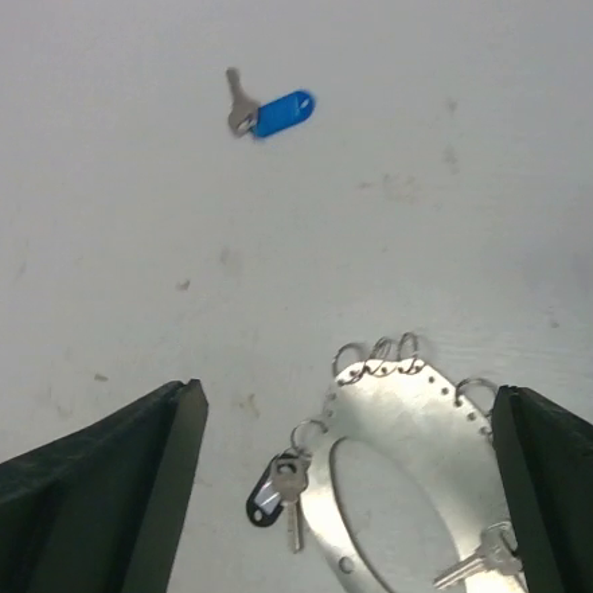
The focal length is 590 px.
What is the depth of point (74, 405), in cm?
41.6
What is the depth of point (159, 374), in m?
0.392
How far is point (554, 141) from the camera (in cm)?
31.4
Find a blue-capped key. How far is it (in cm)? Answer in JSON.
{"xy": [281, 113], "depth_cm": 37.9}
